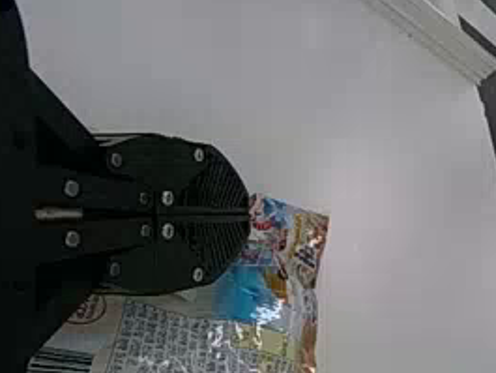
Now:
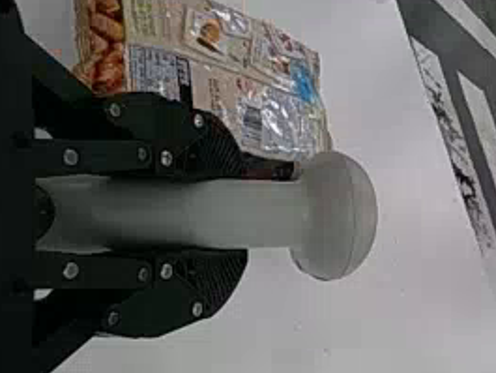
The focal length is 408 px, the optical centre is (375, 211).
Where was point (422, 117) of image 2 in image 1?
out of view
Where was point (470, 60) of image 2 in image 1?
out of view
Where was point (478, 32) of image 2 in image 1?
out of view
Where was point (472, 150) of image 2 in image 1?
out of view
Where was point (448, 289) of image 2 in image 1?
out of view
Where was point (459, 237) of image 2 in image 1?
out of view
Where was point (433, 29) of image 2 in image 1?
out of view
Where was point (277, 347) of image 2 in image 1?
out of view
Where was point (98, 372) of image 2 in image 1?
out of view
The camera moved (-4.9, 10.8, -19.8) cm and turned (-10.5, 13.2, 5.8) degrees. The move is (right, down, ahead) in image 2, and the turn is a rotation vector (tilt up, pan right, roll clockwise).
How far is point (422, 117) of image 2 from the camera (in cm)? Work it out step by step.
In image 1: out of view, so can't triangulate
Estimated depth ≈ 67.6 cm
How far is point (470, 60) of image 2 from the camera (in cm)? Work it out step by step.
In image 1: out of view, so can't triangulate
Estimated depth ≈ 402.5 cm
